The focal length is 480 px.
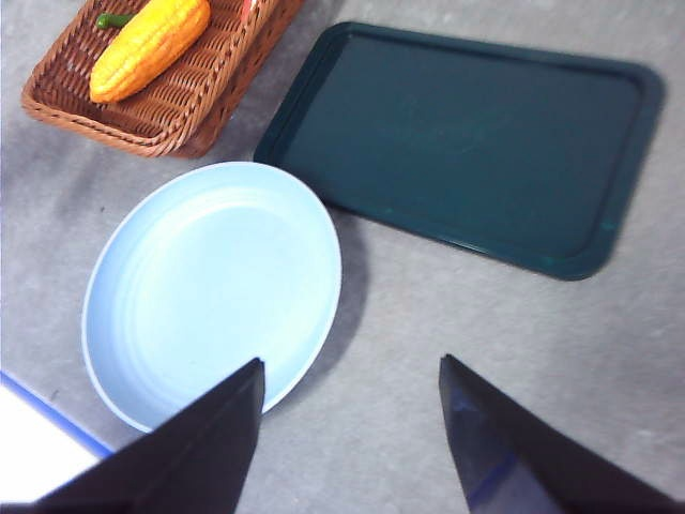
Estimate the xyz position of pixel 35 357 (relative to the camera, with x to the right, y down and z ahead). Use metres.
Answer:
(-0.251, 0.081, 0.386)

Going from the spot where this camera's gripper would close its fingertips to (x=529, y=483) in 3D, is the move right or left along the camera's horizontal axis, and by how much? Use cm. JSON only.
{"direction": "right", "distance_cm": 2.6}

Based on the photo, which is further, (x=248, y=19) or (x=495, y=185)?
(x=248, y=19)

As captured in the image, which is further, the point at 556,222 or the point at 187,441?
the point at 556,222

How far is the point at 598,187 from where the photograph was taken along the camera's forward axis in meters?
0.30

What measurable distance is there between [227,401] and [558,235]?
25.8 cm

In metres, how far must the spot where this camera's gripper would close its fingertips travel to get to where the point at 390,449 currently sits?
0.18

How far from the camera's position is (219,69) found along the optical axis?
0.37m

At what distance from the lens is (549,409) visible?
268mm

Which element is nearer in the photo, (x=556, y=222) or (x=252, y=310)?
(x=556, y=222)

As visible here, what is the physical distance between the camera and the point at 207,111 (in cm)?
36.6

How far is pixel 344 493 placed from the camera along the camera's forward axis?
0.930 feet

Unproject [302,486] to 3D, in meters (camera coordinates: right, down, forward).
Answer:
(-0.029, 0.139, 0.291)

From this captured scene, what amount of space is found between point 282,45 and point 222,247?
0.20m

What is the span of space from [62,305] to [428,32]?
37.3 centimetres

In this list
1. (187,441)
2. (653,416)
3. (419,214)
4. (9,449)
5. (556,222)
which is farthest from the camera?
(9,449)

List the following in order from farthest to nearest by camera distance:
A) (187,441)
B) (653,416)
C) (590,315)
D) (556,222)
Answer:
(556,222) → (590,315) → (653,416) → (187,441)

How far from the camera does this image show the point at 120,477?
71mm

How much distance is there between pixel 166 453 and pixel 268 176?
0.30 meters

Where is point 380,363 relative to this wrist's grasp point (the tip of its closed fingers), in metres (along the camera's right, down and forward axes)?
(0.018, 0.039, 0.182)

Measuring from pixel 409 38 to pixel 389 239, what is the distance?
174 millimetres

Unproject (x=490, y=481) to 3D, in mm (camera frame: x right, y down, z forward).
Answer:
(25, 41, 88)

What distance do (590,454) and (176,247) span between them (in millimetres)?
360

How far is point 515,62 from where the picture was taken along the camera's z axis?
13.99 inches

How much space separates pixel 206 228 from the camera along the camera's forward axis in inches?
15.19

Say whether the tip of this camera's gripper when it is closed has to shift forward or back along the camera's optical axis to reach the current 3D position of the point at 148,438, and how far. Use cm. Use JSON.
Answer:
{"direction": "back", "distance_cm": 4.0}

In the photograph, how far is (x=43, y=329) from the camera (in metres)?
0.40
